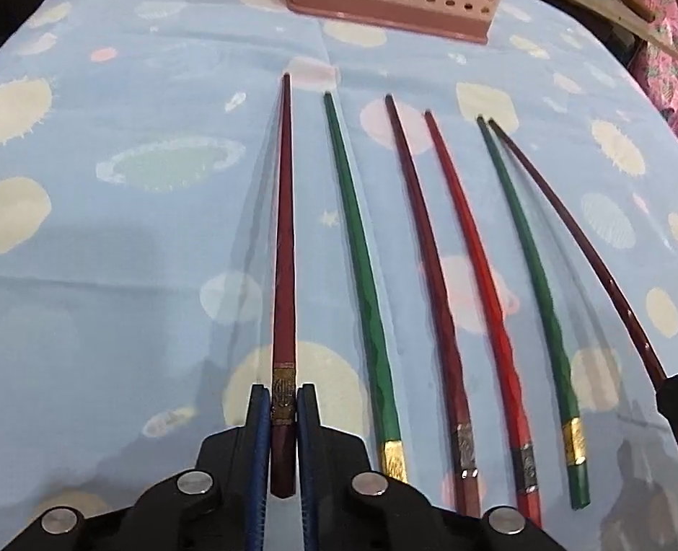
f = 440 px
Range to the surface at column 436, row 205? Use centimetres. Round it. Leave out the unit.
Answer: 22
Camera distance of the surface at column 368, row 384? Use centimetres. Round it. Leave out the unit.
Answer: 17
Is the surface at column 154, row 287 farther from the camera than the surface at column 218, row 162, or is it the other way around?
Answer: surface at column 218, row 162
